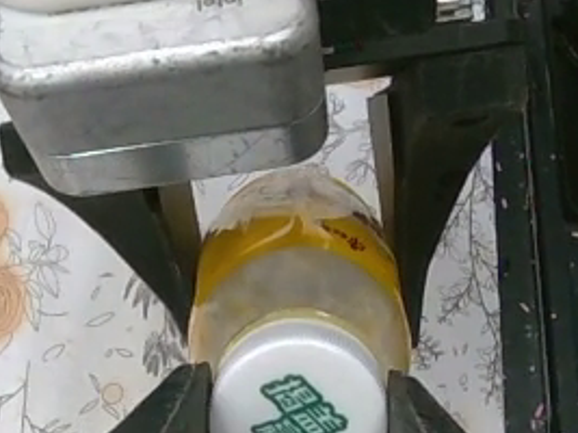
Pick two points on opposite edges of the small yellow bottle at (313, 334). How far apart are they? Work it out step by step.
Actual size ≈ 4.5 cm
Edges: (196, 357), (402, 317)
Apparent size = sqrt((402 - 196)^2 + (357 - 317)^2) = 210 px
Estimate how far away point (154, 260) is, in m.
0.213
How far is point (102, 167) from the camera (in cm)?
11.6
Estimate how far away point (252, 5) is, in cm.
10.2
